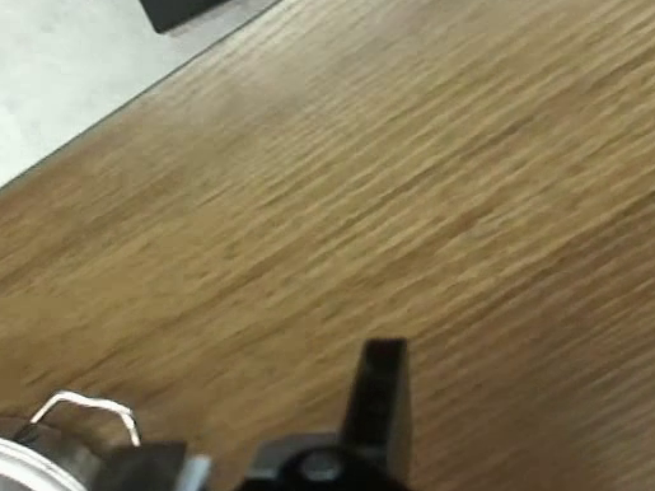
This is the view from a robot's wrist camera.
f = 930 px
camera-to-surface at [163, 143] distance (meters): 0.30
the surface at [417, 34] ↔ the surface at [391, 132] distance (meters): 0.03
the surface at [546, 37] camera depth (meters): 0.27
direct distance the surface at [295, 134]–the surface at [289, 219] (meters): 0.03
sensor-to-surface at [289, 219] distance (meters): 0.30
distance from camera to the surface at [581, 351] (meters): 0.28
